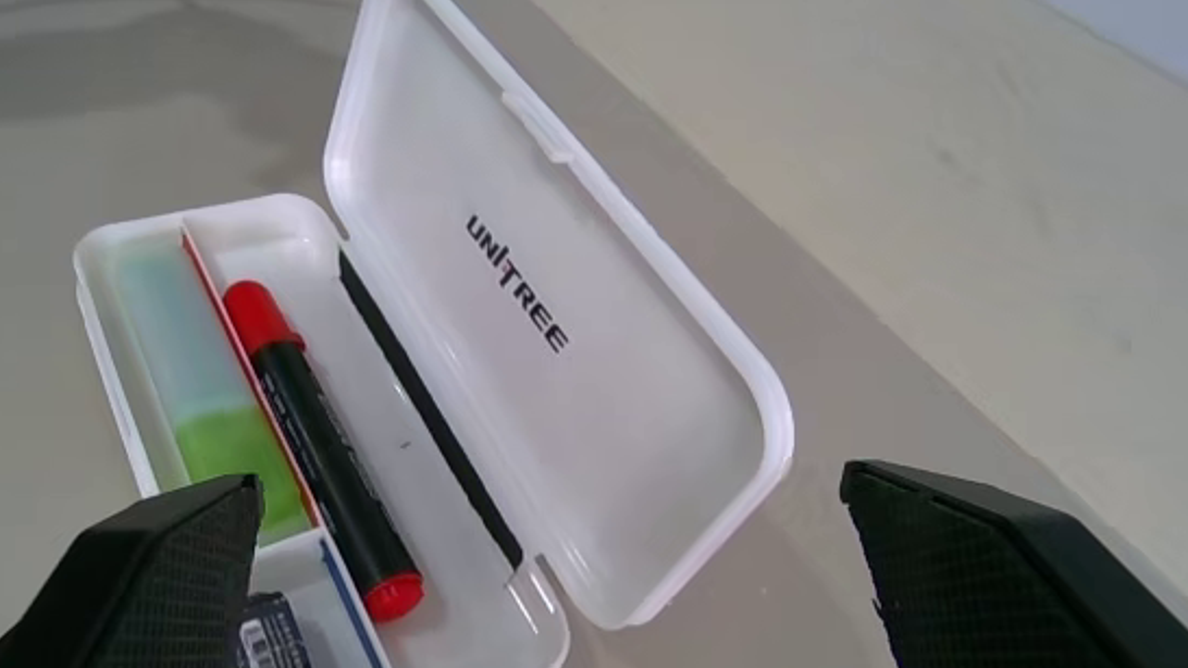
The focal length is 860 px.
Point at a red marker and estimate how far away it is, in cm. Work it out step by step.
Location: (384, 573)
Edges: (297, 460), (345, 436)
Span in the image = sqrt((345 - 297)^2 + (460 - 436)^2) = 54 px
Real span: about 1.5 cm
Depth = focal length * real span / span in the image = 860 * 1.5 / 54 = 23.9 cm
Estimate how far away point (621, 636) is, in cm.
24.8
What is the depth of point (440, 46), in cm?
25.4
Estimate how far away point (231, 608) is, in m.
0.090
